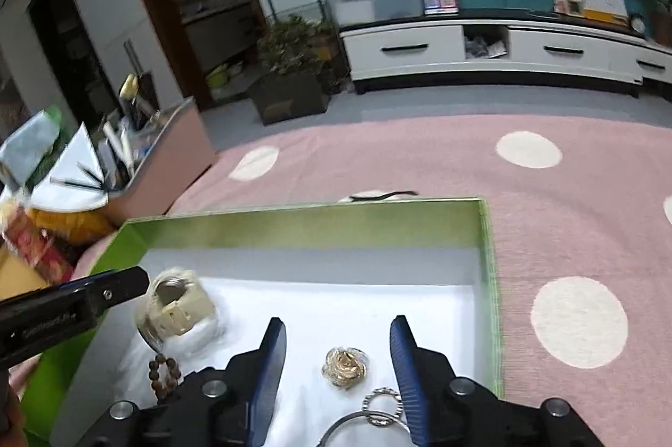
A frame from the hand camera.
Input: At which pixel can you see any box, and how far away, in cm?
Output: (302, 213), 18.8 cm
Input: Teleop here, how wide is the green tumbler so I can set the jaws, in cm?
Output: I can't see the green tumbler here.
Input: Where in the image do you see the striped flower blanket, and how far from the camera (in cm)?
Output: This photo doesn't show any striped flower blanket.
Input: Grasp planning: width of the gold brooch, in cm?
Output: That'd be about 2.5 cm.
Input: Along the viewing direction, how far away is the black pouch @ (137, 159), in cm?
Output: I can't answer that: there isn't a black pouch in the photo.
